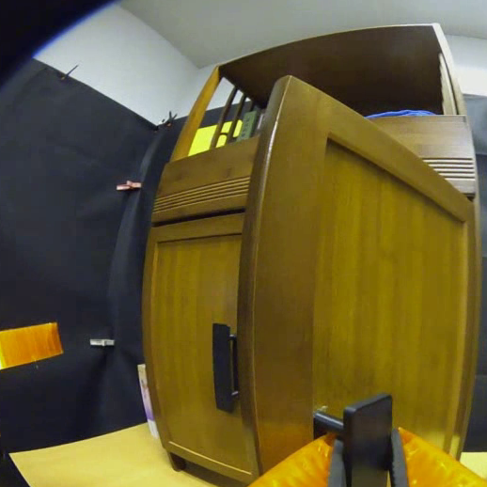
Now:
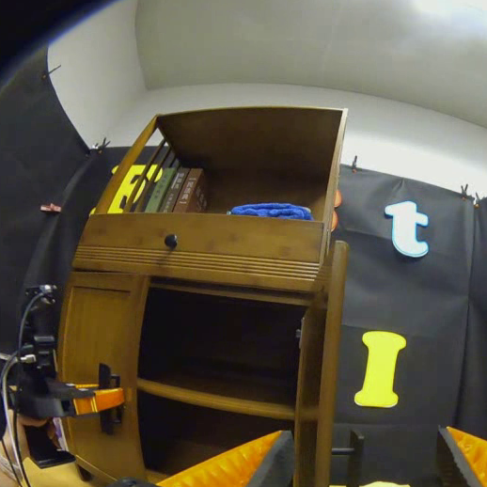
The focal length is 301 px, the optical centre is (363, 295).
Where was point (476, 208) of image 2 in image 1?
out of view
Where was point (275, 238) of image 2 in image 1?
[408, 136]
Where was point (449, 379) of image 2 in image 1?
out of view
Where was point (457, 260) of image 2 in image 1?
out of view
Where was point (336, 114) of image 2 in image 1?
[427, 28]
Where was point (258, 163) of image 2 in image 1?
[351, 91]
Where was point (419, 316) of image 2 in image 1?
out of view
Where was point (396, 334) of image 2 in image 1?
out of view
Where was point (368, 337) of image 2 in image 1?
out of view
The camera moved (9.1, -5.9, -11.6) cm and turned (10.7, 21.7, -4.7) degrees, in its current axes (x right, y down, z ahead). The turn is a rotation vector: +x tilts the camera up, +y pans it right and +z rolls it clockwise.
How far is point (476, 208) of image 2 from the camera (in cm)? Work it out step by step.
Match in image 1: out of view, so can't triangulate
Depth by eye ~ 132.4 cm
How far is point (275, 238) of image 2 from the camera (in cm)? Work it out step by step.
Match in image 1: (408, 136)
Lens distortion: too large to triangulate
Depth by eye ~ 51.4 cm
